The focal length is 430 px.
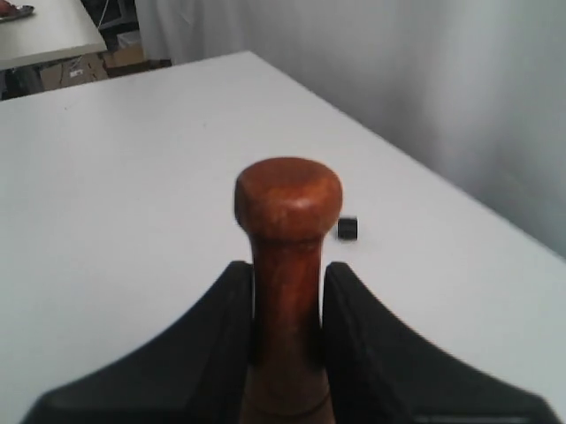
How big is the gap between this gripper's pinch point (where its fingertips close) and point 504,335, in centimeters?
30.7

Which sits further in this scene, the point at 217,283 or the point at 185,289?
the point at 185,289

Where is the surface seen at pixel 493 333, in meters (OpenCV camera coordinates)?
(0.173, 0.114, 0.358)

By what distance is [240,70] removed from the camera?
92.3 centimetres

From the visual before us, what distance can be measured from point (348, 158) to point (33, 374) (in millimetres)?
425

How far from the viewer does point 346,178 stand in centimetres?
55.5

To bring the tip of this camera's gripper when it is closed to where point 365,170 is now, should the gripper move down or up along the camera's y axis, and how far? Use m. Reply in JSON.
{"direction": "up", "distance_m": 0.065}

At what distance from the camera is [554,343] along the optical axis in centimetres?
34.7

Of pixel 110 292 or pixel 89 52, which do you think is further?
pixel 89 52

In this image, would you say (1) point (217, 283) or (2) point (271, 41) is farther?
(2) point (271, 41)

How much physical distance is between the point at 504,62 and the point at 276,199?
506 millimetres

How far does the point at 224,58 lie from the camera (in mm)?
993

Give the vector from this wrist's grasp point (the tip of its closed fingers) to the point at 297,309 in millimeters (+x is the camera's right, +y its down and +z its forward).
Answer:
(2, -4, -10)

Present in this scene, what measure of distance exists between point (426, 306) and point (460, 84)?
1.075ft

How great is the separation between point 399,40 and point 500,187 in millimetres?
262

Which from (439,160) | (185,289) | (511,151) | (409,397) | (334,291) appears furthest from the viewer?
(439,160)

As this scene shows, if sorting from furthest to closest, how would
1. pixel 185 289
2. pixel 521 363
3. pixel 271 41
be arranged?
pixel 271 41, pixel 185 289, pixel 521 363

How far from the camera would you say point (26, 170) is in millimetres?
622

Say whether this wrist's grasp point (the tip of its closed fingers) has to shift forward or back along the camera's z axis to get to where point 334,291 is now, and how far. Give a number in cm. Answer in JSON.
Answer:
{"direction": "back", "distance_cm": 2.0}

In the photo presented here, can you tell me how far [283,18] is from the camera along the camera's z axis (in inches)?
39.66

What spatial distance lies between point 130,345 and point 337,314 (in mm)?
319

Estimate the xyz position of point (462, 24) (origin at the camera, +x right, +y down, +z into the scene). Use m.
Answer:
(0.223, -0.209, 0.542)

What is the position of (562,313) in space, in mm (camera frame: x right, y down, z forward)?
(235, 100, 370)

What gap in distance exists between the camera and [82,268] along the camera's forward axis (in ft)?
1.466

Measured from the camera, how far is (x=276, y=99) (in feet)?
2.558

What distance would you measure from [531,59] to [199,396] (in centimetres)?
53.3

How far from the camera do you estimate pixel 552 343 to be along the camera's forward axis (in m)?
0.348
